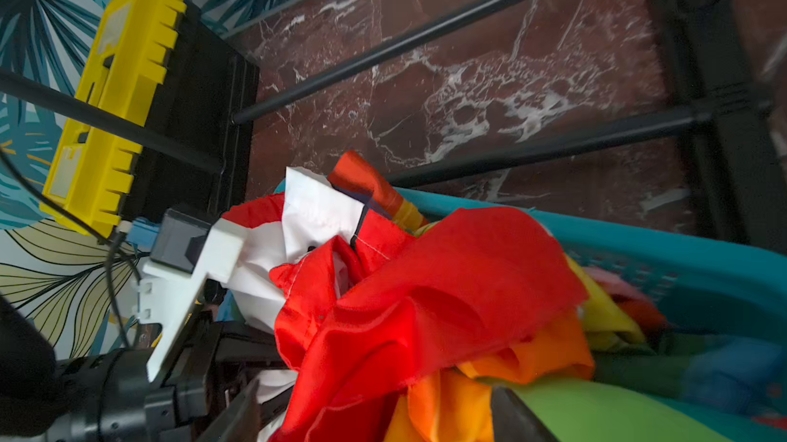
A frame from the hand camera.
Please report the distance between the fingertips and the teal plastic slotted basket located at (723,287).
6.8 in.
